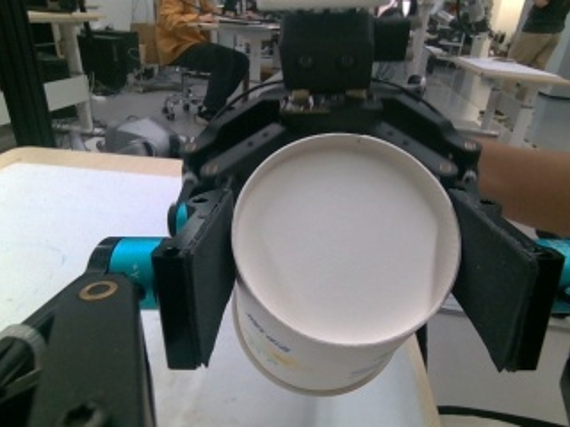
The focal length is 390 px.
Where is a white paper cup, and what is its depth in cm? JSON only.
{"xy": [344, 228], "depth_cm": 9.3}
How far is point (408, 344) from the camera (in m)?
0.303
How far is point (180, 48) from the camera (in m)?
2.711
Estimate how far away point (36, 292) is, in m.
0.315
